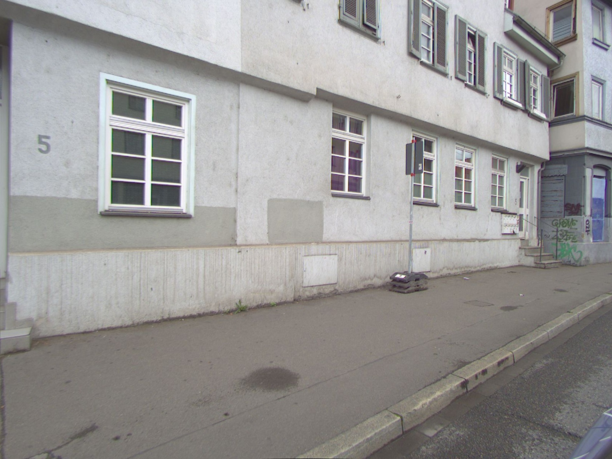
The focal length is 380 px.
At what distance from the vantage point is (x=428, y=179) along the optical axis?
9.37 meters

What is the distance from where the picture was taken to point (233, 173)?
5.87 m

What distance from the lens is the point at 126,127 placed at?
498 cm

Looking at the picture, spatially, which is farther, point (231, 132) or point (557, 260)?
point (557, 260)

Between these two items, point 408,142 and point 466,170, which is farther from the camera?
point 466,170

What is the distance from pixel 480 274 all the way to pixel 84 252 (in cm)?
903

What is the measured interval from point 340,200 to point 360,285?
166 centimetres

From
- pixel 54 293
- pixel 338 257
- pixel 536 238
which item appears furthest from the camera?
pixel 536 238

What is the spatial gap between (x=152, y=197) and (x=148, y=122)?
3.19 feet

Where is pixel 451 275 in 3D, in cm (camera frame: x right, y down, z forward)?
(364, 112, 948)

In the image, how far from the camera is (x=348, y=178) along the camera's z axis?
310 inches

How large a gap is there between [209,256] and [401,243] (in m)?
4.52

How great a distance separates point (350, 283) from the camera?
24.0ft

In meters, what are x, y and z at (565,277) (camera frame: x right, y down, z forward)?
(6.66, 1.19, 9.68)

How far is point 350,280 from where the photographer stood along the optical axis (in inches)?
289

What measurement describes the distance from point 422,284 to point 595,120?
34.1 feet

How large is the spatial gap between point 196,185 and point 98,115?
1467 mm

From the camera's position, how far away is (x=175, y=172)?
5428 mm

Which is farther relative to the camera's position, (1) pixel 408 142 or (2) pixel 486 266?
(2) pixel 486 266

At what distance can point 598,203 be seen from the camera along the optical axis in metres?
13.6

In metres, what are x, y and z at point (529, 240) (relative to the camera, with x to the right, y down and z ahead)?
(7.82, 0.35, 13.18)

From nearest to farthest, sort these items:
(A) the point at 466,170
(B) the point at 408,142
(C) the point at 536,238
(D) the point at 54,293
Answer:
(D) the point at 54,293 < (B) the point at 408,142 < (A) the point at 466,170 < (C) the point at 536,238

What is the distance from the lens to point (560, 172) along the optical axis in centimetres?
1360
